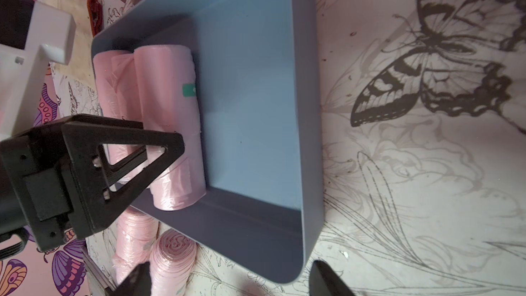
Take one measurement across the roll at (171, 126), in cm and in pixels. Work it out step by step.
Physical span ≈ 13.3 cm
Edges: (162, 45), (182, 208)
Apparent span = sqrt((182 - 162)^2 + (208 - 45)^2) = 164 px
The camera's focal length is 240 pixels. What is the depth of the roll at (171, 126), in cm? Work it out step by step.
Distance from the camera = focal length * physical span / apparent span = 240 * 13.3 / 164 = 19.5 cm
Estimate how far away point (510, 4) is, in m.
0.092
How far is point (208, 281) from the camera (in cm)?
27.9
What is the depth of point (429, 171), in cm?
11.8
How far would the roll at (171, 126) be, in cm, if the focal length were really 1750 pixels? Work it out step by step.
Distance from the camera = focal length * physical span / apparent span = 1750 * 13.3 / 164 = 141.9 cm
